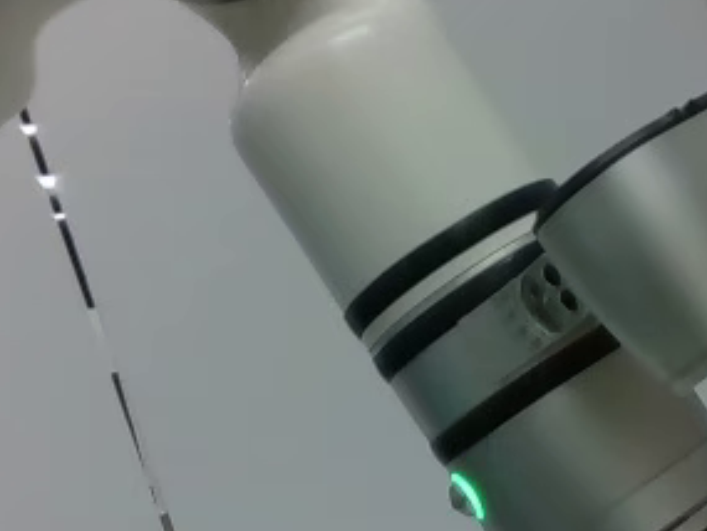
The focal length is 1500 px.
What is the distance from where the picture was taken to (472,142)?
0.38 meters

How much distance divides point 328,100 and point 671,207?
11.0 cm

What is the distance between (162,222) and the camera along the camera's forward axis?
2.780 feet

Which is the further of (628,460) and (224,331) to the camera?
(224,331)

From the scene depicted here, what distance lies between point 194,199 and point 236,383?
103mm

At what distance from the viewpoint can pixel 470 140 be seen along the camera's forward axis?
375 millimetres

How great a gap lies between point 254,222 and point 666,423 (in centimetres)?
53.1

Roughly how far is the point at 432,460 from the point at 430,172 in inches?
20.04

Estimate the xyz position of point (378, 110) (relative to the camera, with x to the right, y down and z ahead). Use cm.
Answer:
(0.6, -3.8, 37.3)

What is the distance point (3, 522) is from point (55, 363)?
0.288 ft

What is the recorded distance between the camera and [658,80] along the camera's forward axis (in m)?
0.91

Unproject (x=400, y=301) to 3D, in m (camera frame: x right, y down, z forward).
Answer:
(0.011, 0.009, 0.364)

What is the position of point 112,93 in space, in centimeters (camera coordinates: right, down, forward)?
(-12.8, -9.2, 85.1)

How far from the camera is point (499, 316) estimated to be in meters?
0.35

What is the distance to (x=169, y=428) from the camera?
0.84 meters

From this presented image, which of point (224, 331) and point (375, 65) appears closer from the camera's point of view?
point (375, 65)

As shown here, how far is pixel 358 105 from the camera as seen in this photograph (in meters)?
0.37

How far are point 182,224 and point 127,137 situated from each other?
54 mm

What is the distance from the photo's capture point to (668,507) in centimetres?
33.6

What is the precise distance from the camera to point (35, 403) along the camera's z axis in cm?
82.5
